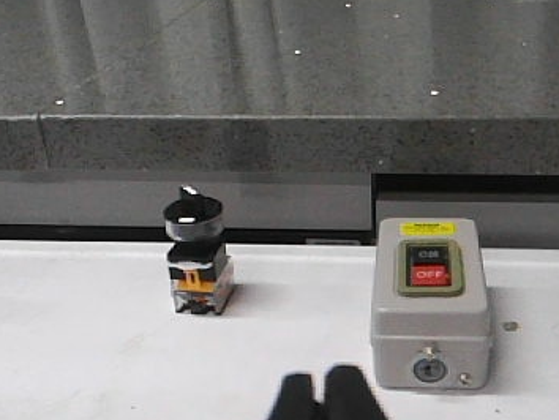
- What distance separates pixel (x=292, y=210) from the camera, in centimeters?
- 54.1 cm.
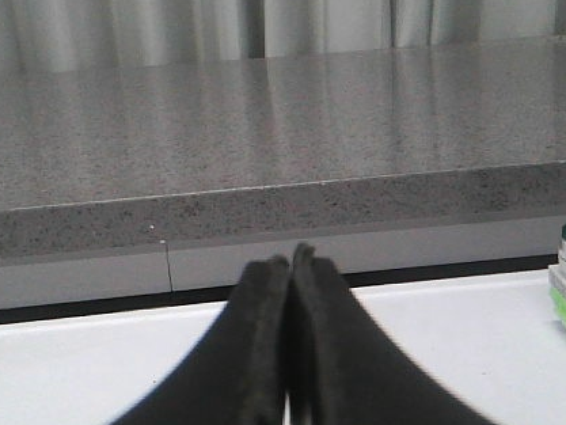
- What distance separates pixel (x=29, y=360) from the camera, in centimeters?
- 49.5 cm.
